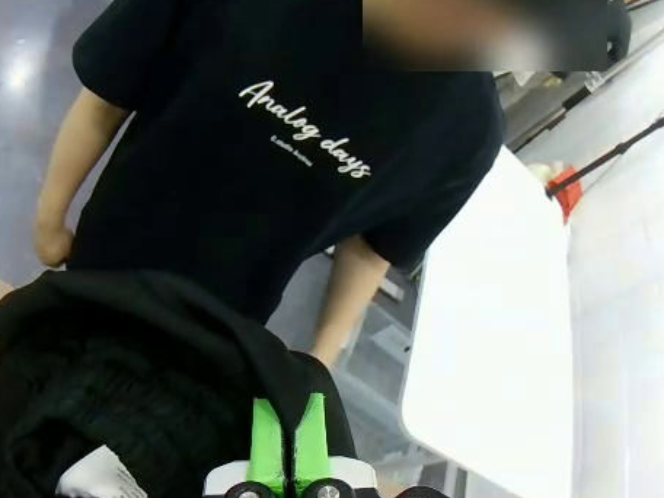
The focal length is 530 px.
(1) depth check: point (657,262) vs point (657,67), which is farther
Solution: point (657,67)
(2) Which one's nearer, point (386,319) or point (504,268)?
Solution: point (504,268)
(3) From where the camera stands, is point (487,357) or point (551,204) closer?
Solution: point (487,357)
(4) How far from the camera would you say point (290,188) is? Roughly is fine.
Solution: 0.6 m
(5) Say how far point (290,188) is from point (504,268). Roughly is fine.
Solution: 1.0 m
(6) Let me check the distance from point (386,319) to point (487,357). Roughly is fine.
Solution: 0.9 m
